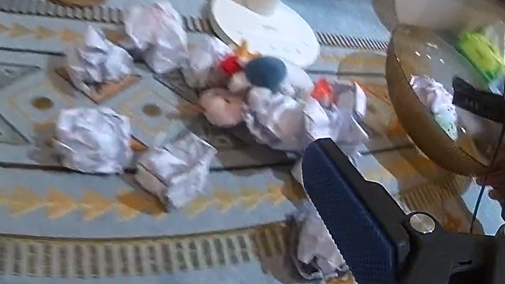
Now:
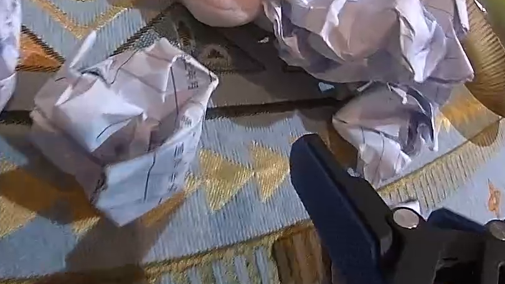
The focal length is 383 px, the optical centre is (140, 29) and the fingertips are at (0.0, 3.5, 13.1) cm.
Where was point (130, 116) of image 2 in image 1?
[178, 164]
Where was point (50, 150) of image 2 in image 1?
[145, 182]
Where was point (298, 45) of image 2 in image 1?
[260, 133]
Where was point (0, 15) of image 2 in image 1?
[124, 127]
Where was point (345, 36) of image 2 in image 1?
[281, 127]
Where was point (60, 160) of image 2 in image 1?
[149, 186]
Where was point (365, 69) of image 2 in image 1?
[296, 142]
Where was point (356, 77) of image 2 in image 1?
[294, 146]
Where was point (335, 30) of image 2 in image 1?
[276, 124]
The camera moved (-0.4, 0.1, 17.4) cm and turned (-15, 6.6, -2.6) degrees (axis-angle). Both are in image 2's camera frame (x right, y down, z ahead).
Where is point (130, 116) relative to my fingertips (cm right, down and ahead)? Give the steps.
Match in image 1: (178, 164)
Lens distortion: too large to triangulate
Depth by eye ≈ 10.3 cm
Right of the camera = (x − centre x) × depth / focal length = (130 − 140) × 10.3 / 383 = -0.3 cm
Down from the camera = (y − centre y) × depth / focal length = (116 − 29) × 10.3 / 383 = 2.3 cm
Offset = (right, down, depth) − fingertips = (-0.3, 2.3, 10.3) − (0.0, 3.5, 13.1) = (-0.3, -1.2, -2.8) cm
Between the fingers? maybe
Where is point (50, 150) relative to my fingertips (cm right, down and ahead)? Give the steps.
Match in image 1: (145, 182)
Lens distortion: too large to triangulate
Depth by eye ≈ 11.5 cm
Right of the camera ≈ -2.9 cm
Down from the camera ≈ 3.8 cm
Offset = (right, down, depth) − fingertips = (-2.9, 3.8, 11.5) − (0.0, 3.5, 13.1) = (-2.9, 0.3, -1.6) cm
Between the fingers? maybe
